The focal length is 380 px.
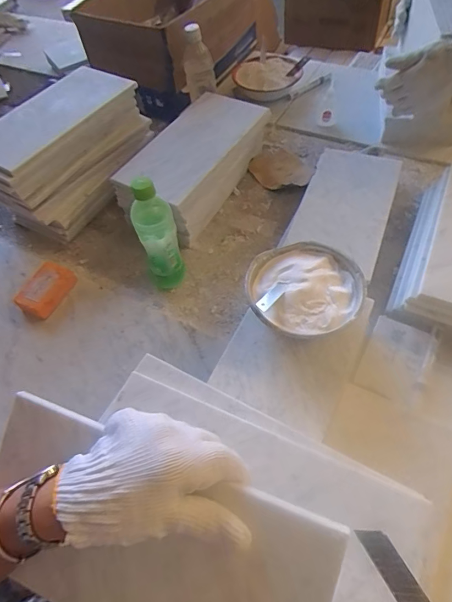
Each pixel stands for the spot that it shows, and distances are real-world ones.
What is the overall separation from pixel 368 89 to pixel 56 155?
0.693m

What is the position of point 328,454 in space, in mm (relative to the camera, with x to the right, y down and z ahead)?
(93, 141, 352)

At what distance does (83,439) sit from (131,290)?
378mm

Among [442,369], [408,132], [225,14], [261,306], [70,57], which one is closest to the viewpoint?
[261,306]

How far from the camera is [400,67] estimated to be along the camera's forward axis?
2.164ft

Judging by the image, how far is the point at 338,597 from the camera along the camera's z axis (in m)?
0.298

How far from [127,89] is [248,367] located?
1.879 feet

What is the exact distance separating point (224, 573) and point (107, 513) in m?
0.102

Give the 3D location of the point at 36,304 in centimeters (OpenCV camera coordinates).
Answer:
(-32.0, 0.5, 64.7)

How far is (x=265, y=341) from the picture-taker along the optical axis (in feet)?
1.669

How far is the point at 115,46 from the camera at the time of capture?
0.939 meters

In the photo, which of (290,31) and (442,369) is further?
(290,31)

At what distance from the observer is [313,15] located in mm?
1506

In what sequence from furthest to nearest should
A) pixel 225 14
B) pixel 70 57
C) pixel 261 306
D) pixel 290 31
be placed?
pixel 290 31
pixel 70 57
pixel 225 14
pixel 261 306

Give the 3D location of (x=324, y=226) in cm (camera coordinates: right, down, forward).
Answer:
(17.3, -13.1, 67.4)

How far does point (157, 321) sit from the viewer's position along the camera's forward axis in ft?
2.078

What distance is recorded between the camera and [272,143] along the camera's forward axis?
2.799 feet

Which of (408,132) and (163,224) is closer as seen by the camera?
(163,224)

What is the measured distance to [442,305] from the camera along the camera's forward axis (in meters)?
0.524

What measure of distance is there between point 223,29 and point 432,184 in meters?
0.577

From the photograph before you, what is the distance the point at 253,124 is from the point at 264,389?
1.643 feet

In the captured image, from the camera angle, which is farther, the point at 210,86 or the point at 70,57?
the point at 70,57

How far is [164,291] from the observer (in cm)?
67.4
